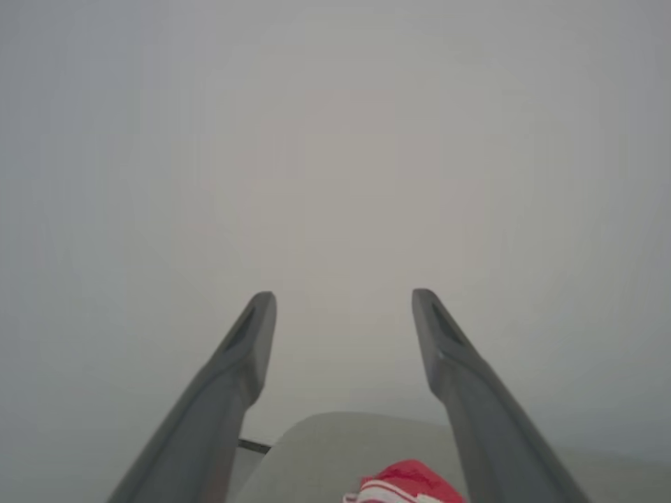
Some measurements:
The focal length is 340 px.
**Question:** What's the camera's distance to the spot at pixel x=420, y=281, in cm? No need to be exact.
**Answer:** 47 cm

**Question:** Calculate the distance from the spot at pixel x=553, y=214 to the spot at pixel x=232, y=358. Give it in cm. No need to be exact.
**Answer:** 47 cm

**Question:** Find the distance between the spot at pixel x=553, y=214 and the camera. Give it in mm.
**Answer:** 426 mm

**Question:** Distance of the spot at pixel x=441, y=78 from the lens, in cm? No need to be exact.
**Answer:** 41 cm

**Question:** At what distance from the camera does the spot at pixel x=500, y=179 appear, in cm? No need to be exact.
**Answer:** 42 cm

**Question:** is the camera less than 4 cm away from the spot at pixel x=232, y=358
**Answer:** nope

